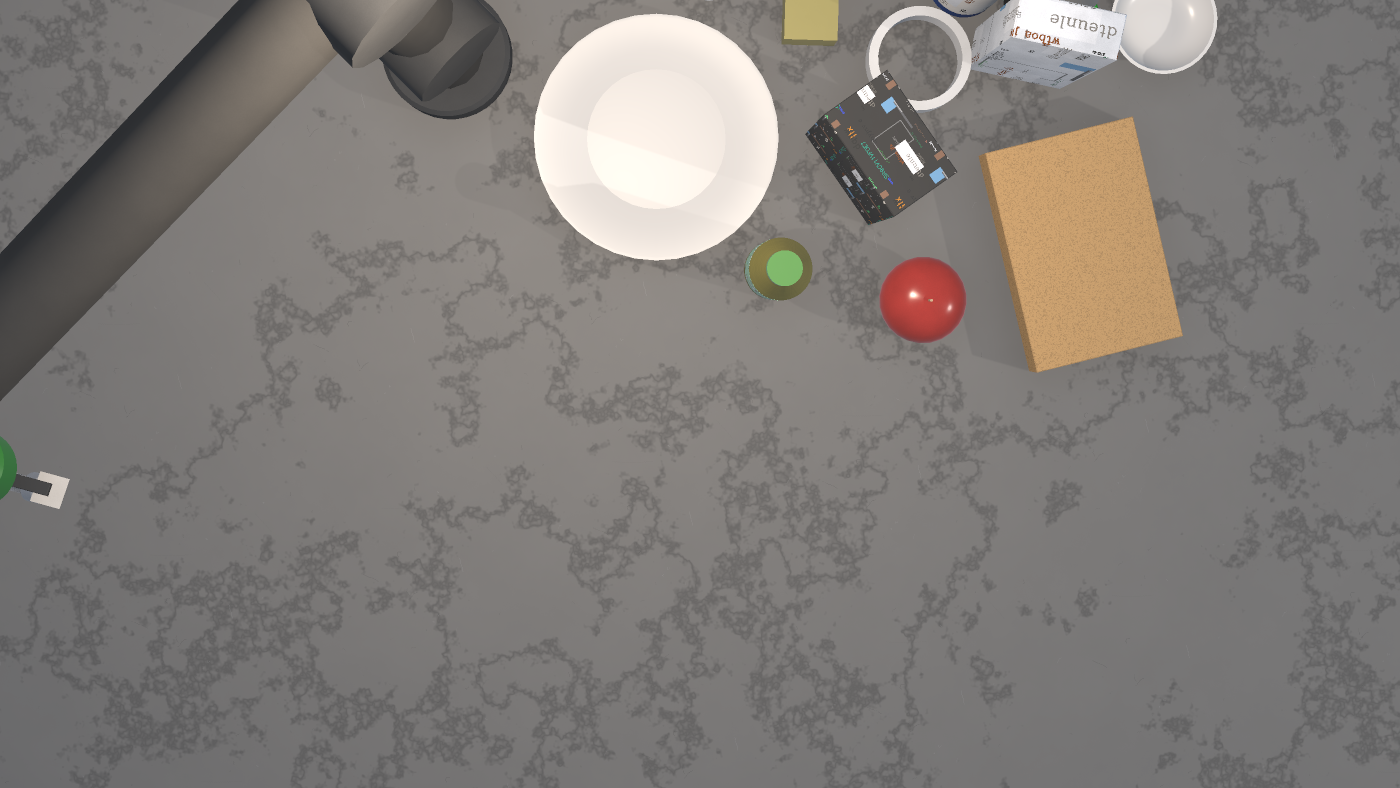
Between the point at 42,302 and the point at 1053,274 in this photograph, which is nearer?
the point at 42,302

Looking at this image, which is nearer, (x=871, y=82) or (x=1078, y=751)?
(x=871, y=82)

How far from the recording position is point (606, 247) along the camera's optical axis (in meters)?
1.443

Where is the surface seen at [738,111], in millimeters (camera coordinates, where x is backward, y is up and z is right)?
(-1449, 256, 35)

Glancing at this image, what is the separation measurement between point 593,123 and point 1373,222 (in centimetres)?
72.6

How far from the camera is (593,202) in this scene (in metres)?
1.449

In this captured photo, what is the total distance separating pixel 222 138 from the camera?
3.327 feet

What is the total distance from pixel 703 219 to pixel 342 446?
1.280 feet

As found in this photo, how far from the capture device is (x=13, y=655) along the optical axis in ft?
4.825

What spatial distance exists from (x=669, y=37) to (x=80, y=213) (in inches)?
23.27

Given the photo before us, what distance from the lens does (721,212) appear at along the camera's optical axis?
145.0 cm

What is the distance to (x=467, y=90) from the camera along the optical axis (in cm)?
141.5

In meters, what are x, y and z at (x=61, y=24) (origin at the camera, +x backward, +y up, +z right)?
(-1.436, 0.331, -0.573)

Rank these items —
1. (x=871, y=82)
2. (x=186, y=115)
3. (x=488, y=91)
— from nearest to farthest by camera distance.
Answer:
(x=186, y=115)
(x=871, y=82)
(x=488, y=91)

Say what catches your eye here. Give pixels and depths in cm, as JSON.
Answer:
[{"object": "bowl", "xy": [1166, 32], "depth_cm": 146.1}, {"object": "box", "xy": [1047, 41], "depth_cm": 128.0}]

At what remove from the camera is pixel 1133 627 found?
149.9cm

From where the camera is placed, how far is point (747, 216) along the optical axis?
1.445 metres

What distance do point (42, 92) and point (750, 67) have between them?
63.7 centimetres
